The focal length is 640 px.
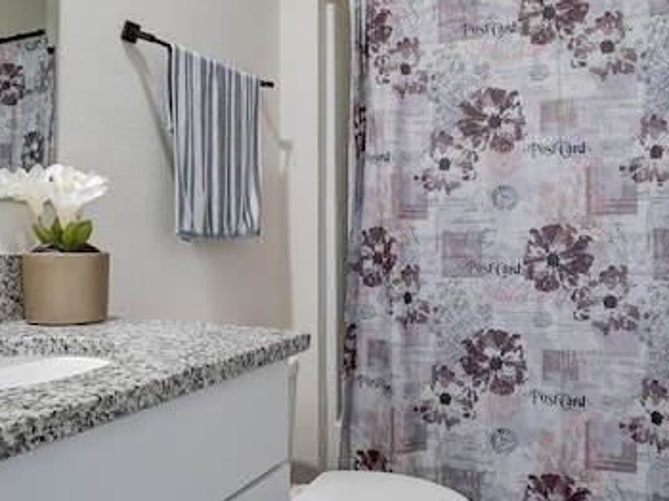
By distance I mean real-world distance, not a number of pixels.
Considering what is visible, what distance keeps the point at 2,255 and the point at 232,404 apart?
1.92ft

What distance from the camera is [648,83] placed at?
74.2 inches

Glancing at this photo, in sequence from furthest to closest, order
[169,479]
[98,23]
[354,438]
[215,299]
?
[354,438] > [215,299] > [98,23] > [169,479]

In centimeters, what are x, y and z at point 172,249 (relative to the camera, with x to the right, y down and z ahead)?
(-42, 0, 167)

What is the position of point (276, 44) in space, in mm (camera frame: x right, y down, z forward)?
(-199, -697, 2192)

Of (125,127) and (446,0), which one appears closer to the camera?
(125,127)

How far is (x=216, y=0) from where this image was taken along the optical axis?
186cm

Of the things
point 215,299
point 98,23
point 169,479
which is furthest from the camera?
point 215,299

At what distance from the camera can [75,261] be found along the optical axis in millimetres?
1174

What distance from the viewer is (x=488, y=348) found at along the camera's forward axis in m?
2.04

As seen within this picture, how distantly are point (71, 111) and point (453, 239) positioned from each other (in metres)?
1.22

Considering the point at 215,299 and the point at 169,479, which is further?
the point at 215,299

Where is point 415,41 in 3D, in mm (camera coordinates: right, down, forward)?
(267, -691, 2138)

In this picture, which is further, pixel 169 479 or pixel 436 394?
pixel 436 394

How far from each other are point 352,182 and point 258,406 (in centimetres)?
130

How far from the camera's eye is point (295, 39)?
2.20m

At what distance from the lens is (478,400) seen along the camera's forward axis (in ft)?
6.73

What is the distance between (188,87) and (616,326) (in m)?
1.39

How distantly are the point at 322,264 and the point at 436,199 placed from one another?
443 millimetres

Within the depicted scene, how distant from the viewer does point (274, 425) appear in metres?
1.05

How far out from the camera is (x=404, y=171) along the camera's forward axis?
215cm

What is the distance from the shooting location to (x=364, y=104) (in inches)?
87.1

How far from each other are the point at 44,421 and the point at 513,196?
167 centimetres
